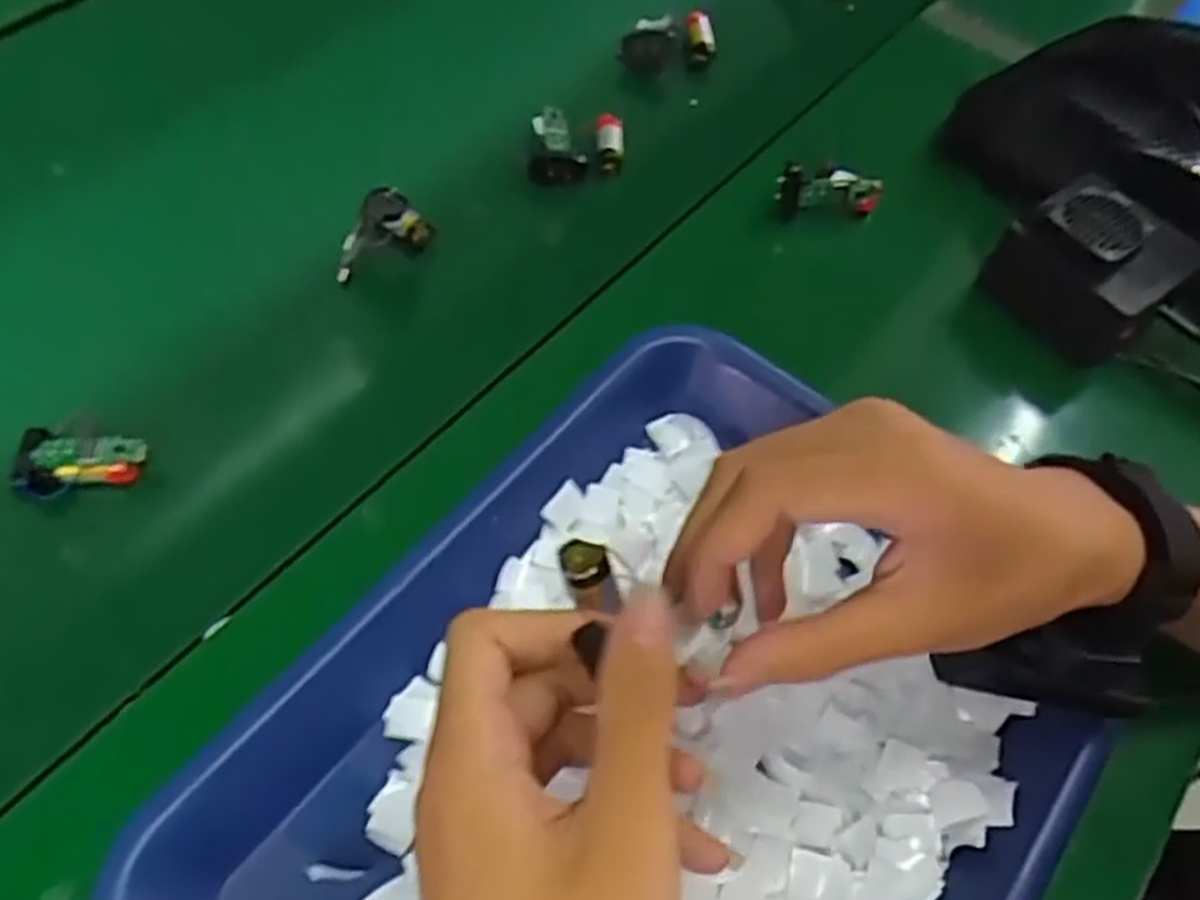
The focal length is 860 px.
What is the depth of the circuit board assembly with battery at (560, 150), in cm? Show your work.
Endpoints: (532, 153), (624, 153)
Physical size ≈ 5.4 cm
Size in pixels = 624 - 532 = 92 px
Depth = focal length * physical size / size in pixels = 860 * 5.4 / 92 = 50.5 cm
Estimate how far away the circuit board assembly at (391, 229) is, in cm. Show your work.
Endpoints: (336, 276), (435, 233)
Physical size ≈ 5.6 cm
Size in pixels = sqrt((435 - 336)^2 + (276 - 233)^2) = 108 px
Depth = focal length * physical size / size in pixels = 860 * 5.6 / 108 = 44.6 cm
